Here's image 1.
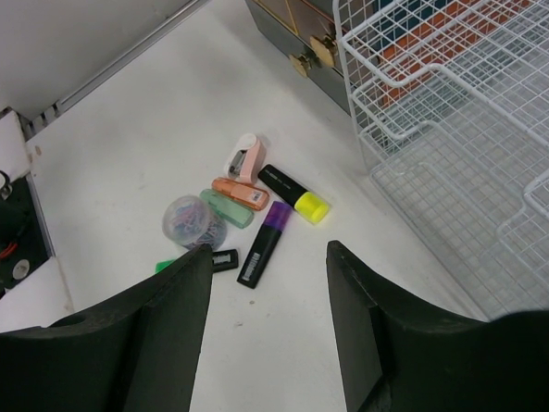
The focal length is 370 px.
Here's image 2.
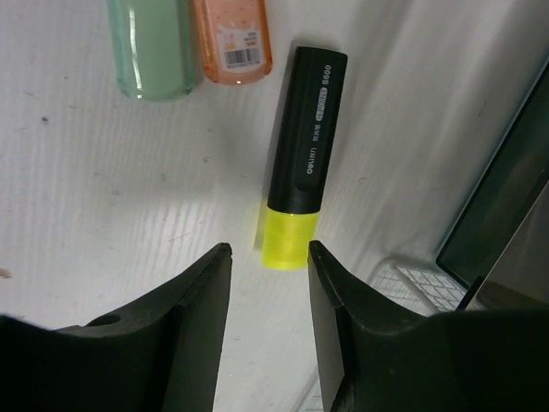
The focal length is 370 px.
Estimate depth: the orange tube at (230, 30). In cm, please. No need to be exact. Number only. 13
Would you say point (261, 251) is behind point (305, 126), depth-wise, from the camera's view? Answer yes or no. yes
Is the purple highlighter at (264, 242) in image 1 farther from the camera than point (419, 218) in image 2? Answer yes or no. yes
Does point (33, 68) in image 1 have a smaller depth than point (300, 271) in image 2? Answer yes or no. no
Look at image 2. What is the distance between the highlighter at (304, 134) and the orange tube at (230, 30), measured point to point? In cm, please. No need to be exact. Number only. 5
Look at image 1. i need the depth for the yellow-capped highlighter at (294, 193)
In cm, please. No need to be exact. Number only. 43
